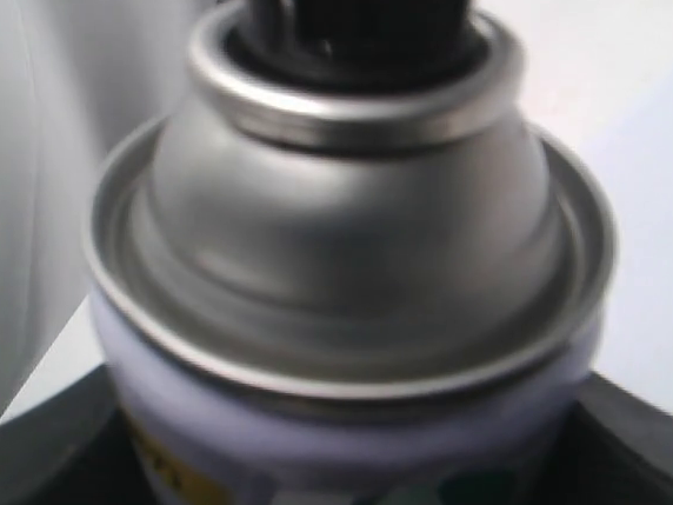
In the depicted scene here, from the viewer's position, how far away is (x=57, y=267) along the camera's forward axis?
2.593 feet

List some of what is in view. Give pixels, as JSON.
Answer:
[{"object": "spray can", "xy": [345, 260]}]

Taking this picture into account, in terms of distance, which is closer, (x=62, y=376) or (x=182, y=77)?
(x=62, y=376)

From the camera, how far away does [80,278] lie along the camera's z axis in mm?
817

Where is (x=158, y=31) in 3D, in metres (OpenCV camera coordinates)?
(-0.201, -0.249, 0.643)

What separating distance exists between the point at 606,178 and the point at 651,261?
0.122 feet

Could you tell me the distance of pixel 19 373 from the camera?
2.917ft

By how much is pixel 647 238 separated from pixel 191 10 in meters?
0.58

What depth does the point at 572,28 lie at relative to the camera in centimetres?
25.0

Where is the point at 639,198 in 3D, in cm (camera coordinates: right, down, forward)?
(10.9, -2.0, 21.1)

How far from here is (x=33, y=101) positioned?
0.64 meters

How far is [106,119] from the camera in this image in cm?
68.4

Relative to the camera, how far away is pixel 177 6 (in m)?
0.63

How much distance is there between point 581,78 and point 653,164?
0.174 feet

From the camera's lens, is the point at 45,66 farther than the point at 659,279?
Yes

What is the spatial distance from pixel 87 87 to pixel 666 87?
608 millimetres

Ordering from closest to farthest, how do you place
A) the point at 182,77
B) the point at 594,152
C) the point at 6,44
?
the point at 594,152
the point at 6,44
the point at 182,77

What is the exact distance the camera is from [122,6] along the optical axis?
0.61 meters
